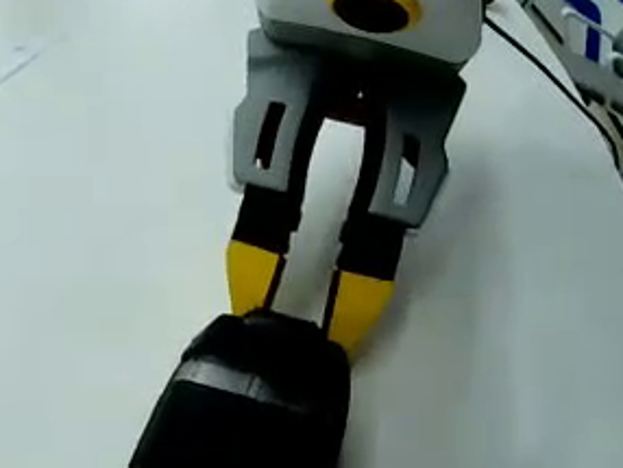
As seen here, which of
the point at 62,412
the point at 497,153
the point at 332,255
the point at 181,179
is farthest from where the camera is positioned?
the point at 497,153

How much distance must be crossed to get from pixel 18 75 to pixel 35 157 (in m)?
0.17

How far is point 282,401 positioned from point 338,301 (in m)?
0.09

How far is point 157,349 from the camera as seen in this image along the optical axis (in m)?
0.19

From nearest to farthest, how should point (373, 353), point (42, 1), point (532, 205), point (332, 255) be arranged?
1. point (373, 353)
2. point (332, 255)
3. point (532, 205)
4. point (42, 1)

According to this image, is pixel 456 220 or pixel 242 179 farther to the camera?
pixel 456 220

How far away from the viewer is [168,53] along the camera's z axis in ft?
1.33

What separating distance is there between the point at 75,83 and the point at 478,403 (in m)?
0.39

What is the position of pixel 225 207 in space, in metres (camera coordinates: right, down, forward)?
(-0.049, -0.015, 0.260)

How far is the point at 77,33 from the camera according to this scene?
1.465ft

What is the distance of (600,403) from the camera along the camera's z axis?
202 millimetres

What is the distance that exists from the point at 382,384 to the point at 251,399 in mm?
119

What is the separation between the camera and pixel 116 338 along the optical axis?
19.3 cm

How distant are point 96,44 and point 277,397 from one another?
458 mm

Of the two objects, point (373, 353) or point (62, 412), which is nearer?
point (62, 412)

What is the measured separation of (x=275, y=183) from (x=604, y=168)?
34.9 cm

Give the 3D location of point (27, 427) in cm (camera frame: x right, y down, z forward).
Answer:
(-11.9, 8.1, 15.5)

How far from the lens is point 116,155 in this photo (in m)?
0.29

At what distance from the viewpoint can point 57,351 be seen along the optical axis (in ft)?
0.60

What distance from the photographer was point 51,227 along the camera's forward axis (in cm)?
23.5

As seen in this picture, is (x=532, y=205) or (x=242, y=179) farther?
(x=532, y=205)

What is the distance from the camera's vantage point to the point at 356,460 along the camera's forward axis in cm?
17.1

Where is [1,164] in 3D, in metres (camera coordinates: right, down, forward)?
(-0.217, -0.057, 0.273)
